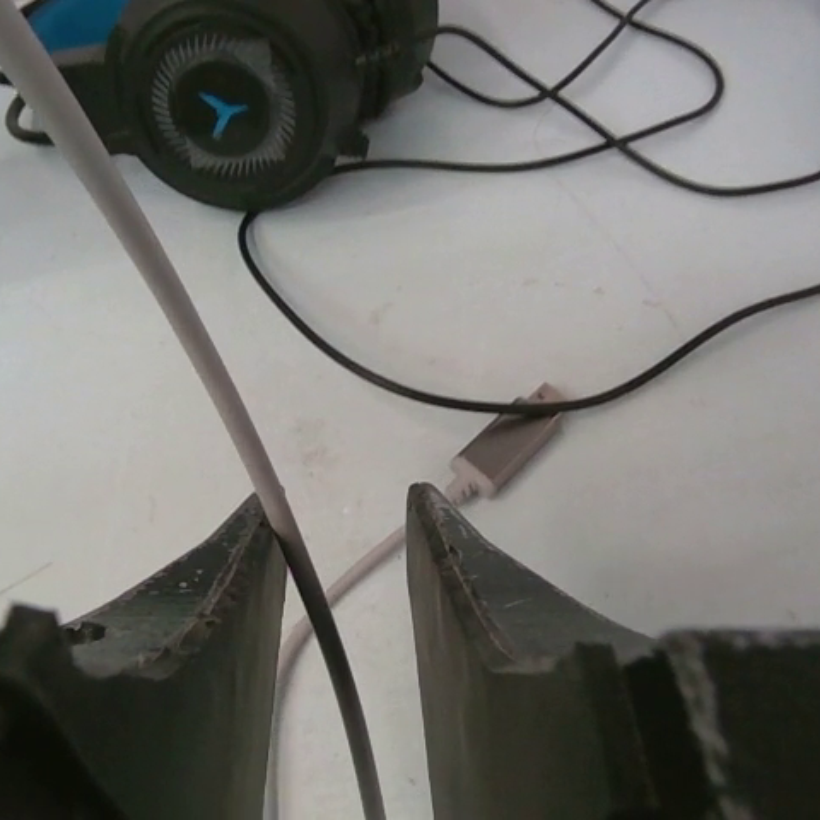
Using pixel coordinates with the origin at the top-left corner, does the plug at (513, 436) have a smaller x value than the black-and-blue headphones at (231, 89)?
no
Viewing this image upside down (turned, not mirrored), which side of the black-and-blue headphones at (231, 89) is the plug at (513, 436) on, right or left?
left
